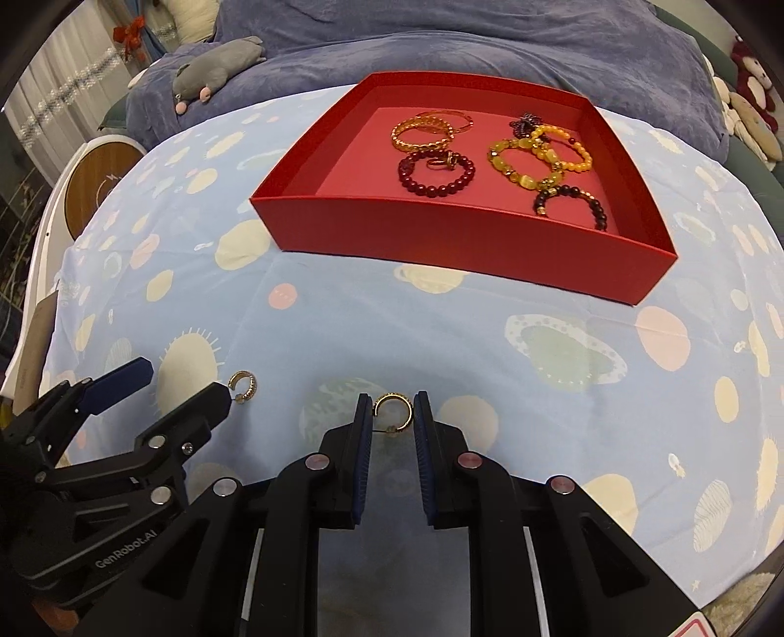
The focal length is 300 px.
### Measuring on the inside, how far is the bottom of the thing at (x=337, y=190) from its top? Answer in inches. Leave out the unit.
1.9

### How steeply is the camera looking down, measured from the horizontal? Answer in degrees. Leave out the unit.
61

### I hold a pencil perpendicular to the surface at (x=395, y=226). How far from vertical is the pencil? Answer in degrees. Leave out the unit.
89

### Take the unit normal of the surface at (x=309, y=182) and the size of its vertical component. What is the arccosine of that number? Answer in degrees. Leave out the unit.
87

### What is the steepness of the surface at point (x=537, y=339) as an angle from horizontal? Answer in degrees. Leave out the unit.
0

